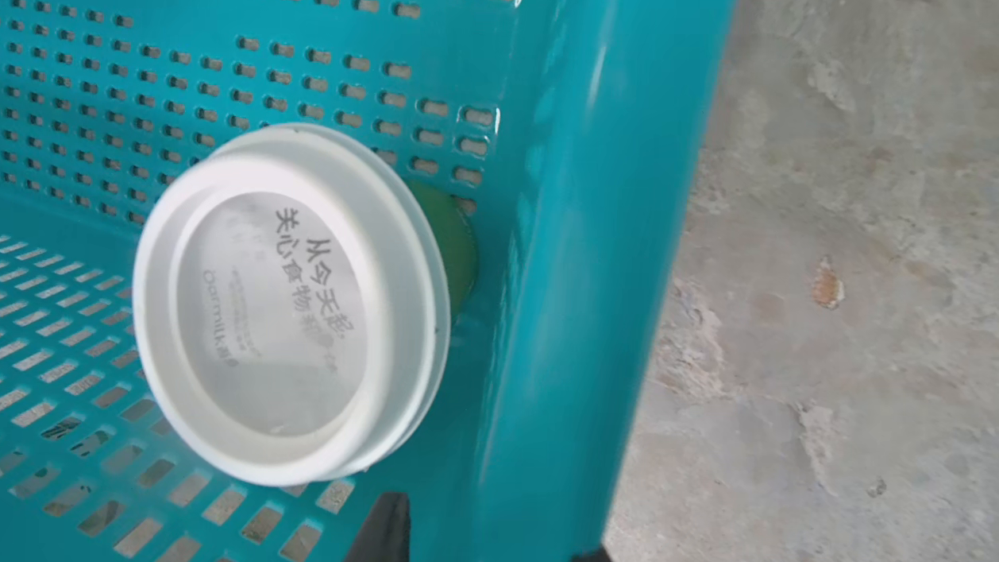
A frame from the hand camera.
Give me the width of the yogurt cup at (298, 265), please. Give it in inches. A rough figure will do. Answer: Roughly 3 in.
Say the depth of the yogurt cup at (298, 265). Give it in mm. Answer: Roughly 118 mm.
